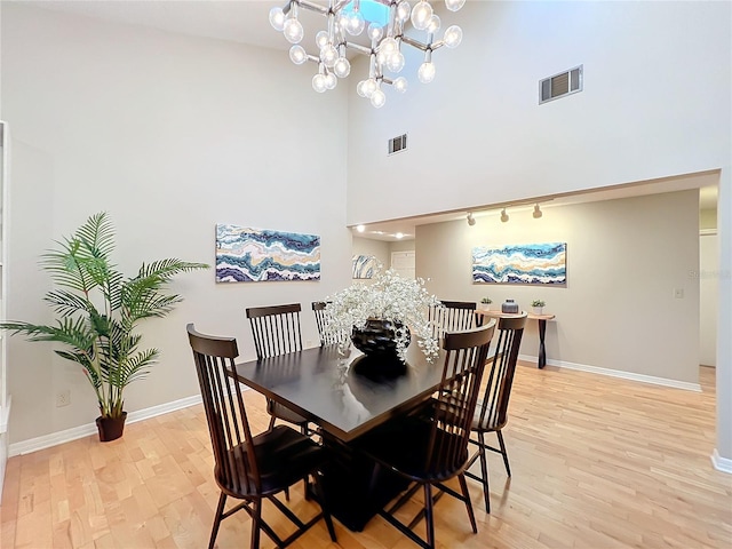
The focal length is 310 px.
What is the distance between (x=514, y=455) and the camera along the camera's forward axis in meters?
2.33

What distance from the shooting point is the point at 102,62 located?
2.71 metres

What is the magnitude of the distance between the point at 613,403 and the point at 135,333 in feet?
15.7

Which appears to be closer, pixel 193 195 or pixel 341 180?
pixel 193 195

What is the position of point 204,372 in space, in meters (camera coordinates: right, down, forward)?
(-0.67, 0.40, 1.29)

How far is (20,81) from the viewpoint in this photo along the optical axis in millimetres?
2381

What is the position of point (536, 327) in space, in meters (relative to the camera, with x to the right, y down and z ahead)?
(2.61, 0.81, 4.79)

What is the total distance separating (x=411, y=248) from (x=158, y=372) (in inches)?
253

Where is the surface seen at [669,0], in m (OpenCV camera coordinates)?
(2.30, -2.08, 2.38)

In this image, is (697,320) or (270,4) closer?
(270,4)

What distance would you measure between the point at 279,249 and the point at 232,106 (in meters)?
1.65

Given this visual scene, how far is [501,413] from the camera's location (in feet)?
6.23

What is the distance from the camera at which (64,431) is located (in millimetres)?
2551

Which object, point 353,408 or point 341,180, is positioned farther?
point 341,180

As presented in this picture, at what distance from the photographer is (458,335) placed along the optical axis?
4.07 feet

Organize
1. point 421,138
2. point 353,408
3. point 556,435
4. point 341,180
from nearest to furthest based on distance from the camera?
point 353,408 → point 556,435 → point 421,138 → point 341,180

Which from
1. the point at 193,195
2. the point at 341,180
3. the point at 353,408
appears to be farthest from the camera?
the point at 341,180

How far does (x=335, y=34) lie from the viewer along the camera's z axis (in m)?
2.04

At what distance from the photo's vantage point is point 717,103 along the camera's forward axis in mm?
2213

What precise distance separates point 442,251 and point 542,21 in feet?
11.7

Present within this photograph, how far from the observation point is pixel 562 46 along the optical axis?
2900mm

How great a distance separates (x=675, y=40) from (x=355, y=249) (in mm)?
6395

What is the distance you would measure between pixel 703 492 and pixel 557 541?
3.87 feet
